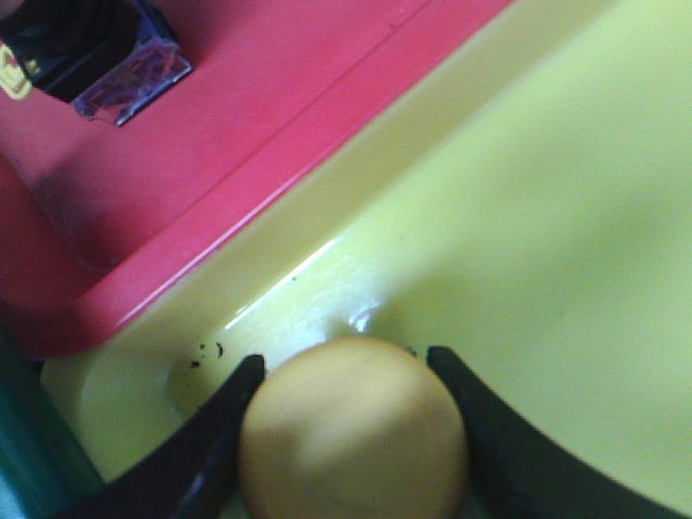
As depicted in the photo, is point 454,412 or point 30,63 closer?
point 454,412

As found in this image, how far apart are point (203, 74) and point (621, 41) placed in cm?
12.8

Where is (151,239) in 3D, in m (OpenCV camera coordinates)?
(-0.052, -0.002, 0.144)

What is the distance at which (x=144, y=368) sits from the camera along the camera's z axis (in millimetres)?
160

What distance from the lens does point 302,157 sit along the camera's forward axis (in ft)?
0.452

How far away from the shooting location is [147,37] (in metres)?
0.153

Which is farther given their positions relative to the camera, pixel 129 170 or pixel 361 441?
pixel 129 170

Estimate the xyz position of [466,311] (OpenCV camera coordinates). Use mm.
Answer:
(37, 19, 158)

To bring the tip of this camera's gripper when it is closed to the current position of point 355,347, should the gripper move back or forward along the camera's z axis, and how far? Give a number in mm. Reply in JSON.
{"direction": "back", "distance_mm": 27}

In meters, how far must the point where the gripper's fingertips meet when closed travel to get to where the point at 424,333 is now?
0.049

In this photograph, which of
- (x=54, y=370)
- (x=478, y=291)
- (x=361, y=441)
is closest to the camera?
(x=361, y=441)

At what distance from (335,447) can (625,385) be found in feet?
0.348

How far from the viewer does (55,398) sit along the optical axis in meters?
0.130

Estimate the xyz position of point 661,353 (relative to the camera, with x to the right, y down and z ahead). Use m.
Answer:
(0.088, 0.029, 0.149)

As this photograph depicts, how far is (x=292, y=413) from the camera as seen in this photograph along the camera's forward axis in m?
0.084

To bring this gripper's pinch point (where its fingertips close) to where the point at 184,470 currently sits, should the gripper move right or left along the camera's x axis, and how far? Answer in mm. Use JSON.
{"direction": "left", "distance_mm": 24}

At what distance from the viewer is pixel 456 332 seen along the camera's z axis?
158 millimetres

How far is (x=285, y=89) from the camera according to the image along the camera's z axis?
17.0 cm

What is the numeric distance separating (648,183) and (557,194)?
0.080ft

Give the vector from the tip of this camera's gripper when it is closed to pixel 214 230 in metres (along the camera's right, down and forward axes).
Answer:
(-0.037, -0.036, 0.024)

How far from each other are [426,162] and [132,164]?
9.6cm

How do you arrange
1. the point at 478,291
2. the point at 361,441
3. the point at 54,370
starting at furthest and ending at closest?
the point at 478,291
the point at 54,370
the point at 361,441

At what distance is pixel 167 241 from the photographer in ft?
0.468

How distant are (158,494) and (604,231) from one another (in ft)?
0.443

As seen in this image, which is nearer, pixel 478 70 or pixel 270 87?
pixel 478 70

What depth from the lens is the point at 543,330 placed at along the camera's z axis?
0.154 meters

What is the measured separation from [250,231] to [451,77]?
67 millimetres
